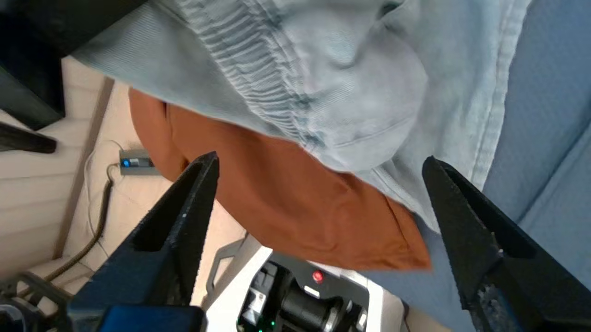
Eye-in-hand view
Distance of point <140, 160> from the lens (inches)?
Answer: Roughly 54.8 in from the viewpoint.
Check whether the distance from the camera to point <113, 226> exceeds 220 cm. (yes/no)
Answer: No.
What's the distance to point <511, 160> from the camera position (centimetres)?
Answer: 28.7 cm from the camera.
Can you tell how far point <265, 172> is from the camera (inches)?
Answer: About 15.9 in.
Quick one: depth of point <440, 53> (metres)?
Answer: 0.302 m, roughly.
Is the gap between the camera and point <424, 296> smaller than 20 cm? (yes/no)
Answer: No.
